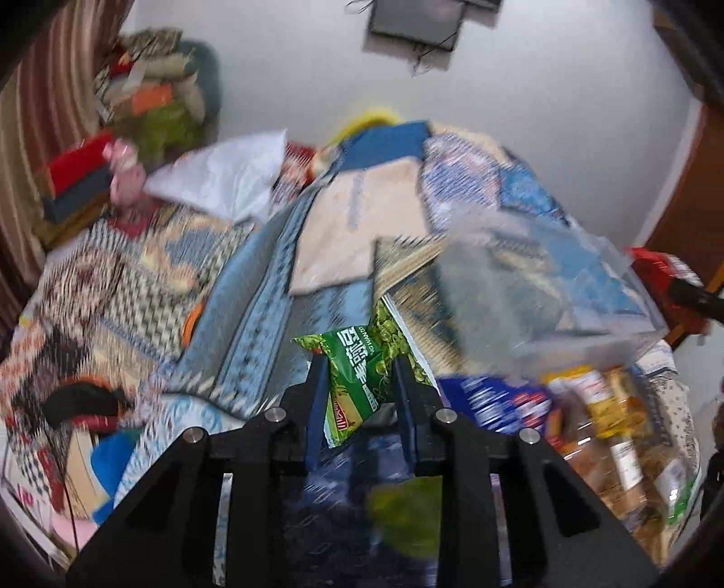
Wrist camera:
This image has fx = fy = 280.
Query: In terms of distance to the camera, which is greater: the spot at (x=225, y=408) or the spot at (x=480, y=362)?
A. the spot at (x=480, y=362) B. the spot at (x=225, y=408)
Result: A
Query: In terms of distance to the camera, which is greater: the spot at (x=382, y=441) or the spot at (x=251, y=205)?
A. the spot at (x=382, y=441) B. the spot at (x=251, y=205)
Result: B
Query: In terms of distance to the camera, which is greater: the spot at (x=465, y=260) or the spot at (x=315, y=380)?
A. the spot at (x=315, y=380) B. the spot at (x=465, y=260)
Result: B
